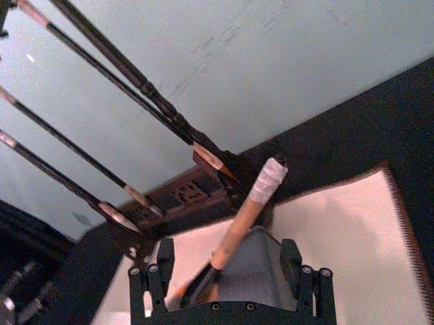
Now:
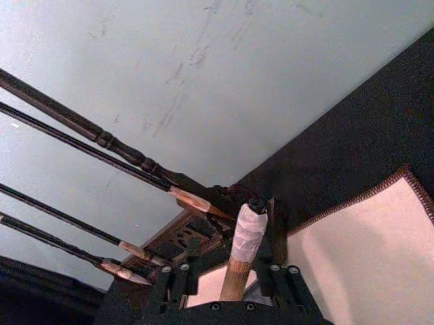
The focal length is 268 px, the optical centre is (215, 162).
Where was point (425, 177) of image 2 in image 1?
[397, 173]
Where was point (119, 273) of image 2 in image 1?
[113, 215]
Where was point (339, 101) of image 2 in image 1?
[339, 102]
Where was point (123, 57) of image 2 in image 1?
[158, 17]
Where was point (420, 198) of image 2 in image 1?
[392, 190]
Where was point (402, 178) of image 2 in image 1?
[380, 171]
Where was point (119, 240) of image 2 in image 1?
[125, 184]
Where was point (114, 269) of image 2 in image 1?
[109, 211]
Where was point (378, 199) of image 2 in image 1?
[357, 185]
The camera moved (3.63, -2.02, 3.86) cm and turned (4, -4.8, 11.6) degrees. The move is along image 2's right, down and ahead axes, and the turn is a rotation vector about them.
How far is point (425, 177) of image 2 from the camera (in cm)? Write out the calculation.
In image 1: (397, 173)
Lens distortion: small
With the camera's turn undone = (397, 173) rotated by (-4, 4.8, -11.6) degrees = (432, 151)
Disparity in y = 151 - 177 = -26 px
Pixels from centre = 151 - 162 = -11 px
Depth = (focal length * move down - pixels from centre * move ahead) / disparity = (268 * (-2.02) - (-11) * 3.86) / (-26) = (-541.36 - (-42.46)) / (-26) = -498.9 / (-26) = 19.2 cm
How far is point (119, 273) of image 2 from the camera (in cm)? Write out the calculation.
In image 1: (113, 215)
Lens distortion: small
With the camera's turn undone = (113, 215) rotated by (-4, 4.8, -11.6) degrees = (151, 250)
Disparity in x = 151 - 119 = 32 px
Pixels from centre = 151 - 215 = -64 px
Depth = (focal length * move right - pixels from centre * move ahead) / disparity = (268 * 3.63 - (-64) * 3.86) / 32 = (972.84 - (-247.04)) / 32 = 1219.88 / 32 = 38.1 cm
